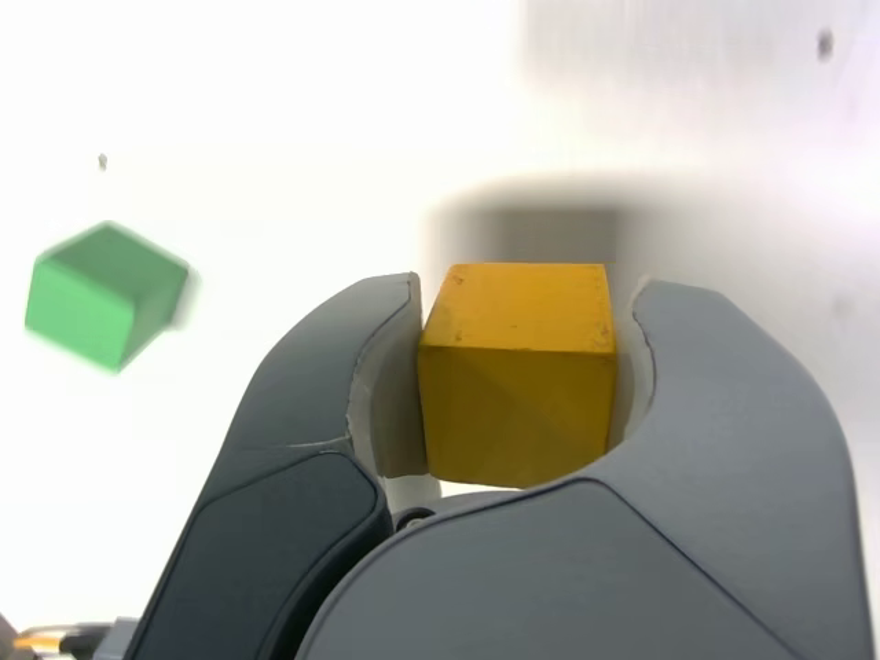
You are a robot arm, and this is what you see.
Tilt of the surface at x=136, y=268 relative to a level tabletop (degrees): 89
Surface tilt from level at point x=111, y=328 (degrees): 2
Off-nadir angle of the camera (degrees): 32
